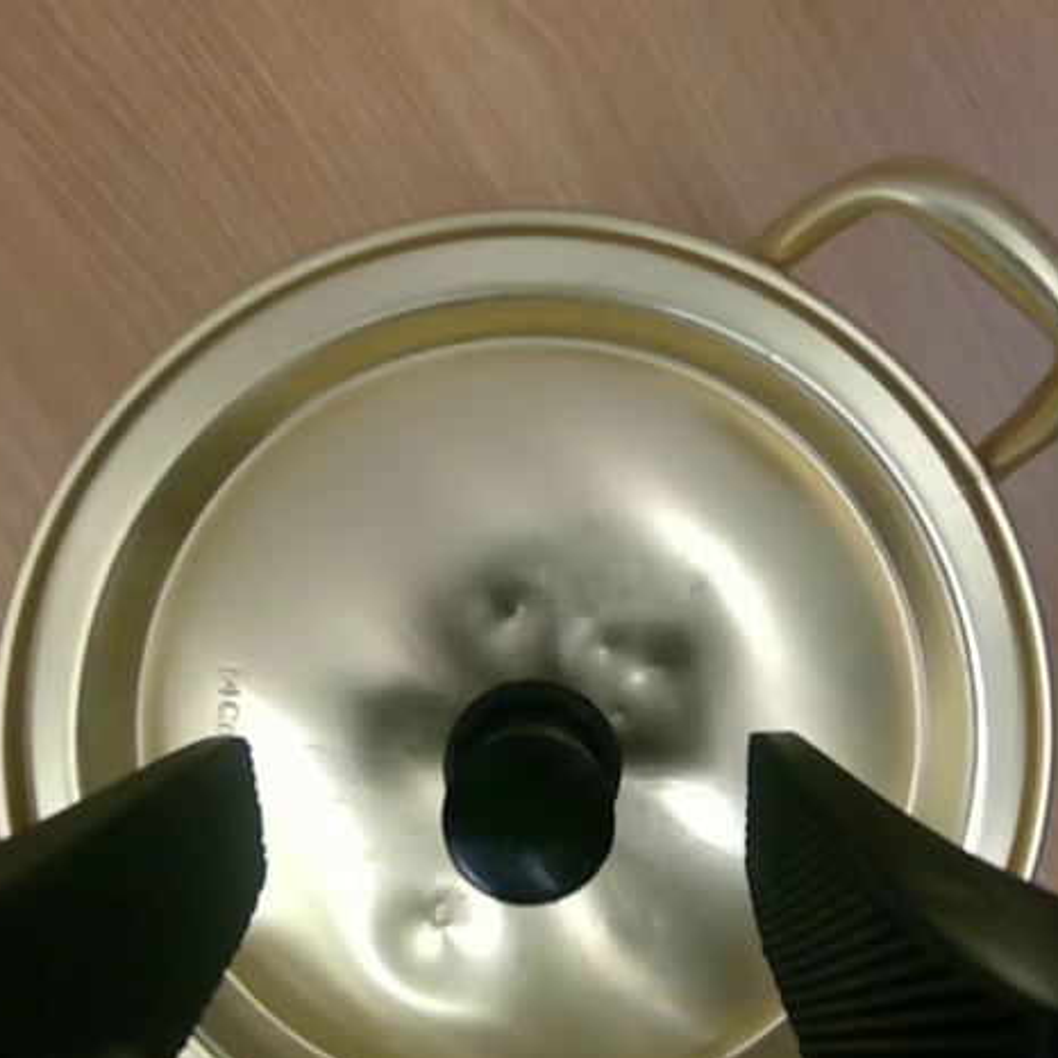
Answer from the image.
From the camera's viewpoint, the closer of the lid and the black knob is the black knob.
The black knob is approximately 0.9 inches in width.
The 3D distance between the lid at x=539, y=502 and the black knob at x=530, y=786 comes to 2.0 inches.
